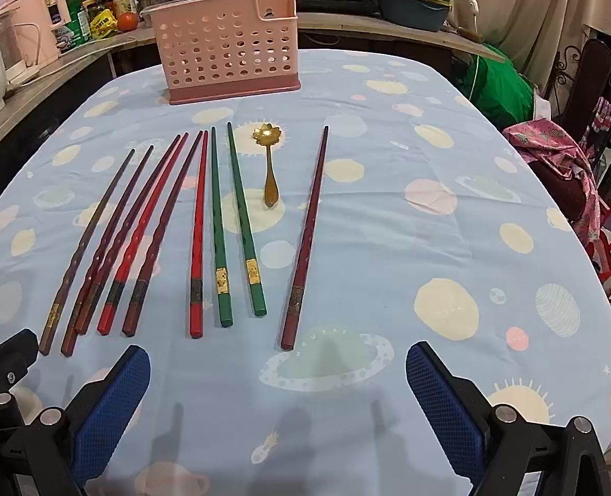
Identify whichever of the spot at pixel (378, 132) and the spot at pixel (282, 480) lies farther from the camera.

The spot at pixel (378, 132).

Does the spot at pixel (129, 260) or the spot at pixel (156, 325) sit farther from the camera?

The spot at pixel (129, 260), it's more distant.

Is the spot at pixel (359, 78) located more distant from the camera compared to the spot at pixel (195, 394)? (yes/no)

Yes.

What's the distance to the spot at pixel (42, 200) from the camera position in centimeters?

The camera is 26.2 cm from the spot at pixel (42, 200).

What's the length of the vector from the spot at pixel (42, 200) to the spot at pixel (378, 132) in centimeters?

They're about 38.3 cm apart.

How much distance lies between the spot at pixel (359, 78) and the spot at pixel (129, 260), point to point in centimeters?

About 41.6 cm, straight-line.

